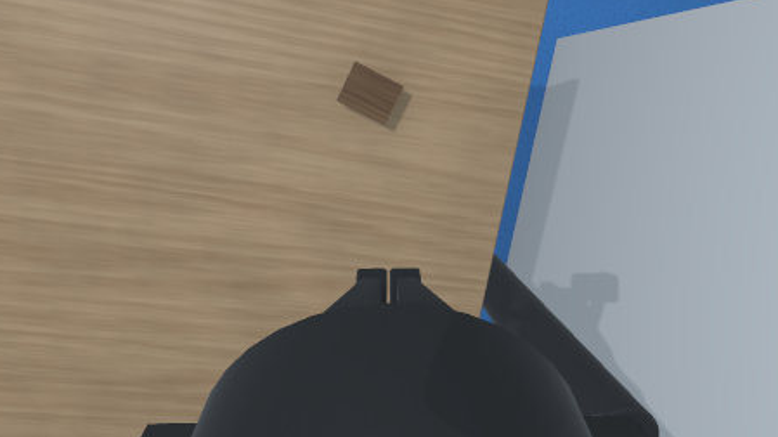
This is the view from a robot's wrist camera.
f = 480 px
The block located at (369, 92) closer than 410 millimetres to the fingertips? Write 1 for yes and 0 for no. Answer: 1
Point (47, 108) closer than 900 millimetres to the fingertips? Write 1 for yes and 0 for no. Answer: 1
